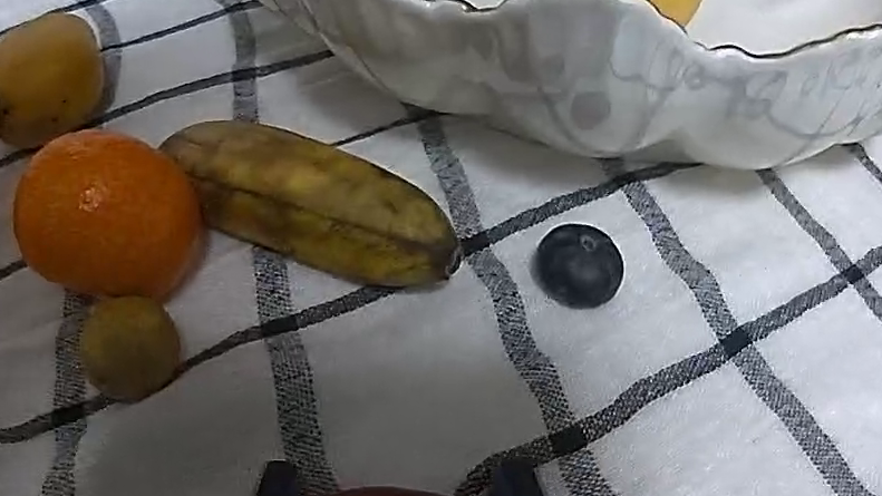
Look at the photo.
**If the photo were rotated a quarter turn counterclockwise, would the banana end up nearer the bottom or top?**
Bottom

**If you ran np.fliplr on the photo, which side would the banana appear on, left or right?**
Right

